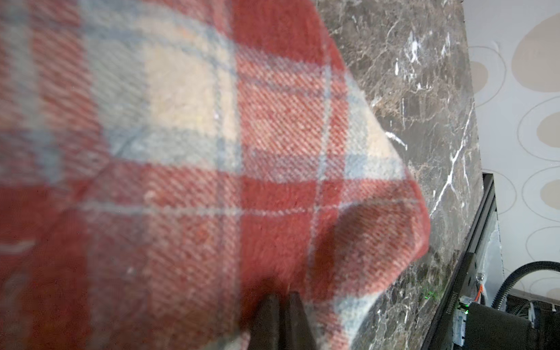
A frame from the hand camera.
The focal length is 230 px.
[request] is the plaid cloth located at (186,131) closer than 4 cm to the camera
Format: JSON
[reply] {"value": false}
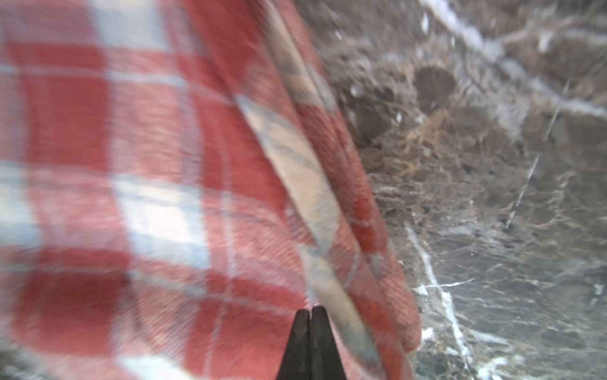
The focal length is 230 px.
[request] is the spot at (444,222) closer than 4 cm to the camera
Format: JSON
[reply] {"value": false}
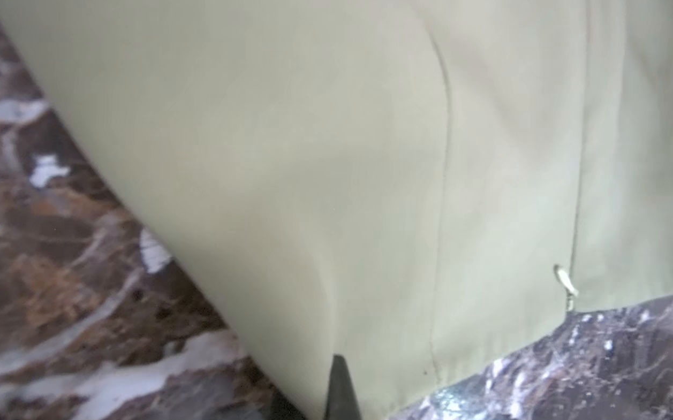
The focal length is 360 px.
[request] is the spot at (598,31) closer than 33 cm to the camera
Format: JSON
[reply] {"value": true}
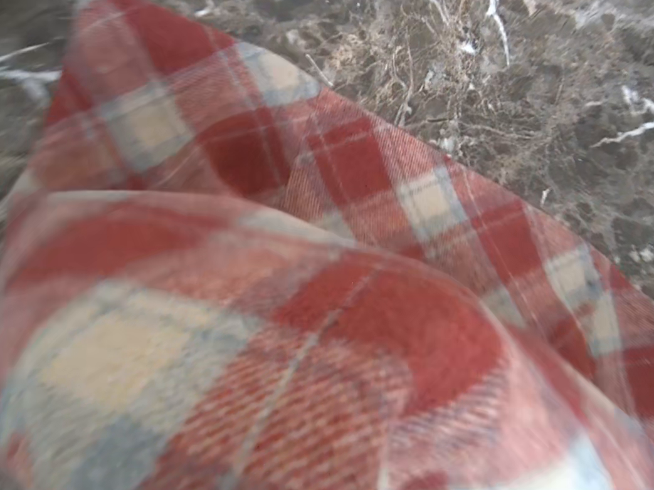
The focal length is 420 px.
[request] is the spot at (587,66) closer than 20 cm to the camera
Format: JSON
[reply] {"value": false}
